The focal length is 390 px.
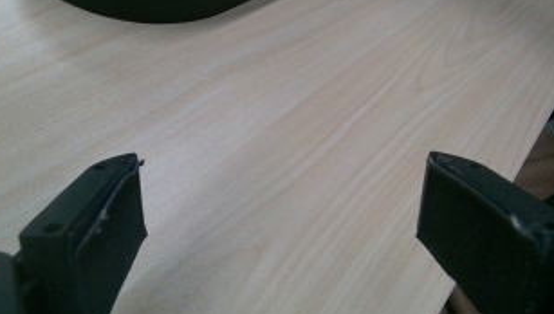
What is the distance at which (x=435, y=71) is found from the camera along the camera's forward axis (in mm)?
255

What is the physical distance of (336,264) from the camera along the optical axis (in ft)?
0.539

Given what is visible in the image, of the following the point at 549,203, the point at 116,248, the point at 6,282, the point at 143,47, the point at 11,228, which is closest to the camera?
the point at 6,282

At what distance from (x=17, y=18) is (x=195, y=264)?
0.139m

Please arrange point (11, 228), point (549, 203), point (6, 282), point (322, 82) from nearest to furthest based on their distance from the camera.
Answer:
point (6, 282), point (11, 228), point (322, 82), point (549, 203)

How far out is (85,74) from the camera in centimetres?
16.8

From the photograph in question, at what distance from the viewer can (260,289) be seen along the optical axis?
14.8cm

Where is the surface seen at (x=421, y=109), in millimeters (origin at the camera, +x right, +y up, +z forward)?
(82, 27, 231)

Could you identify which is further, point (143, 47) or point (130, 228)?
point (143, 47)

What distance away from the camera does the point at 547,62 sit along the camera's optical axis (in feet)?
1.000

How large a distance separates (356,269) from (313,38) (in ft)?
0.439

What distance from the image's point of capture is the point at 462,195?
86 millimetres

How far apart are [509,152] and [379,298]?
132 millimetres

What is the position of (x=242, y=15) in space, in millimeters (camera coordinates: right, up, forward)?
(-20, 81, 222)

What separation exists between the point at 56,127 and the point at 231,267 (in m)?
0.090

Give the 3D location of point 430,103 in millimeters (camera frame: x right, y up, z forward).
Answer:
(89, 31, 236)

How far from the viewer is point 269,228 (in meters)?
0.162

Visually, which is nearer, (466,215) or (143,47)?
(466,215)

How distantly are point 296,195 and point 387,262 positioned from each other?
48 mm

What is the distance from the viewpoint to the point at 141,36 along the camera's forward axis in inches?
7.45

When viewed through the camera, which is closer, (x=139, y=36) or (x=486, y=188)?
(x=486, y=188)

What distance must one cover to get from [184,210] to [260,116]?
61mm

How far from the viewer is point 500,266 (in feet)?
0.254
